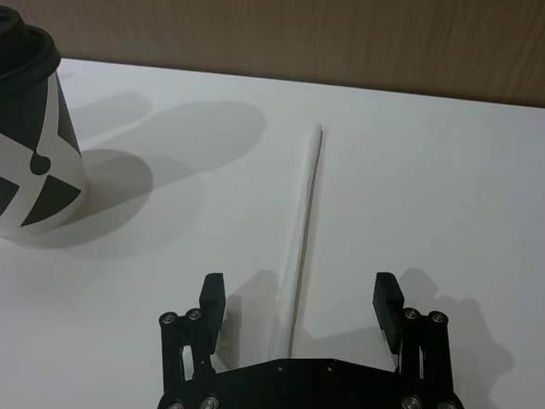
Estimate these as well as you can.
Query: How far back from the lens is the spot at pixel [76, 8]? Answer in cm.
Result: It's roughly 35.7 centimeters from the lens.
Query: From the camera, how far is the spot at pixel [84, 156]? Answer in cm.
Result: Maybe 27.0 centimeters.
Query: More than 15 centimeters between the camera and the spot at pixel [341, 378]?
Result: No.
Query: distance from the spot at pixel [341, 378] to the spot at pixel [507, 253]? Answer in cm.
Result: They're about 15.2 centimeters apart.
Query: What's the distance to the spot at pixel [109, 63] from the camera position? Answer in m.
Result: I'd say 0.387 meters.
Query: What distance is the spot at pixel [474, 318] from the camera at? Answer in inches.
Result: 7.0 inches.
